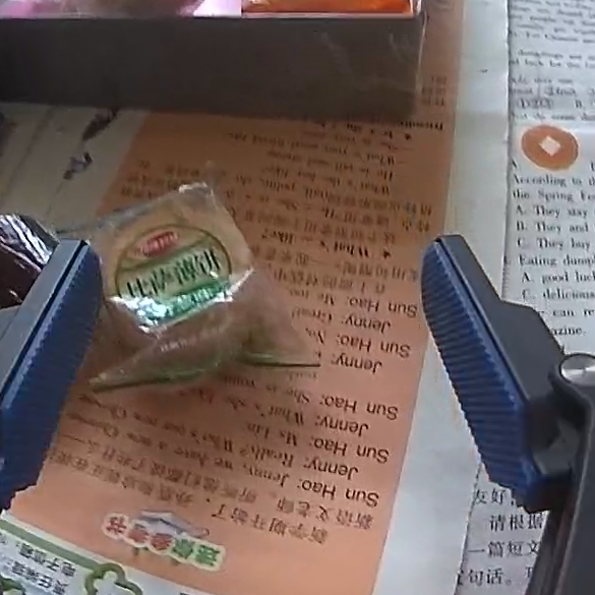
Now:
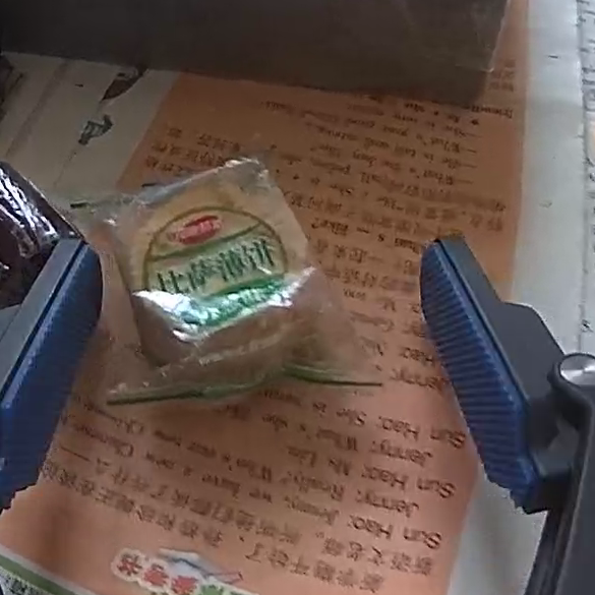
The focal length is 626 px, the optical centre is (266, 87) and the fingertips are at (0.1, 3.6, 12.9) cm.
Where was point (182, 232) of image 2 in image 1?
[145, 247]
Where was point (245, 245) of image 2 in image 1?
[196, 254]
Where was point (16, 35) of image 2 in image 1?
[4, 87]
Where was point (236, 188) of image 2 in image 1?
[188, 208]
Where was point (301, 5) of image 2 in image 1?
[242, 49]
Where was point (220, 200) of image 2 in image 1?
[175, 219]
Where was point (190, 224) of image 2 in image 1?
[152, 239]
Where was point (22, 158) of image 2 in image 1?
[17, 194]
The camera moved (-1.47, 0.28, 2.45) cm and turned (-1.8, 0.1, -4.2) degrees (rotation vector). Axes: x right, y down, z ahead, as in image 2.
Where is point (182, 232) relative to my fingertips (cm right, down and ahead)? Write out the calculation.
In image 1: (145, 247)
Lens distortion: small
Corrected for the turn = (145, 247) rotated by (1.8, -0.1, 4.2) degrees = (134, 217)
Disparity in x = 134 - 182 = -48 px
Pixels from centre = 134 - 266 = -132 px
Depth = (focal length × move right - pixels from centre × move ahead) / disparity = (626 × (-1.47) - (-132) × 2.45) / (-48) = (-920.22 - (-323.4)) / (-48) = -596.82 / (-48) = 12.4 cm
Right of the camera = (x - centre x) × depth / focal length = (182 - 266) × 12.4 / 626 = -1.7 cm
Down from the camera = (y - centre y) × depth / focal length = (232 - 87) × 12.4 / 626 = 2.9 cm
Offset = (right, down, depth) - fingertips = (-1.7, 2.9, 12.4) - (0.1, 3.6, 12.9) = (-1.8, -0.7, -0.5) cm
Would closing now pinch that exact spot? yes
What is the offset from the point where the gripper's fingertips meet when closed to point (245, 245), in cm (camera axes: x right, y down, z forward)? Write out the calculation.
In image 1: (196, 254)
Lens distortion: small
Corrected for the turn = (196, 254) rotated by (1.8, -0.1, 4.2) degrees = (184, 228)
Disparity in x = 184 - 245 = -61 px
Pixels from centre = 184 - 266 = -82 px
Depth = (focal length × move right - pixels from centre × move ahead) / disparity = (626 × (-1.47) - (-82) × 2.45) / (-61) = (-920.22 - (-200.9)) / (-61) = -719.32 / (-61) = 11.8 cm
Right of the camera = (x - centre x) × depth / focal length = (245 - 266) × 11.8 / 626 = -0.4 cm
Down from the camera = (y - centre y) × depth / focal length = (245 - 87) × 11.8 / 626 = 3.0 cm
Offset = (right, down, depth) - fingertips = (-0.4, 3.0, 11.8) - (0.1, 3.6, 12.9) = (-0.5, -0.6, -1.1) cm
Would closing now pinch that exact spot? yes
